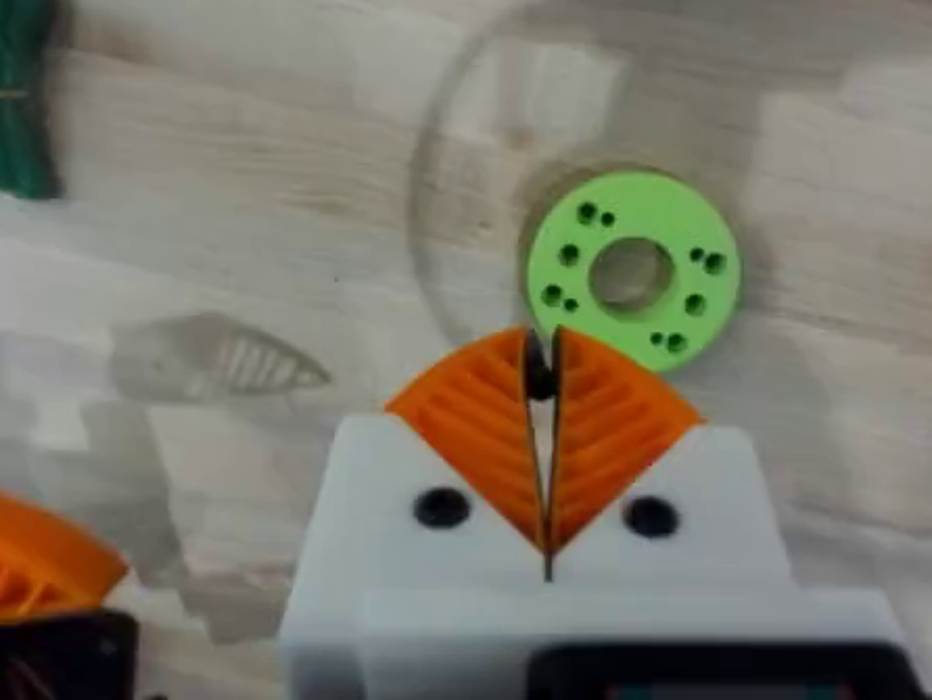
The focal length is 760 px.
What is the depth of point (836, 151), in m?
0.320
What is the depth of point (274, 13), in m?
0.316
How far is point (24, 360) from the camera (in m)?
0.369
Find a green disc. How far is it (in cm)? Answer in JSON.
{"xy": [632, 205], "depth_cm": 31.2}
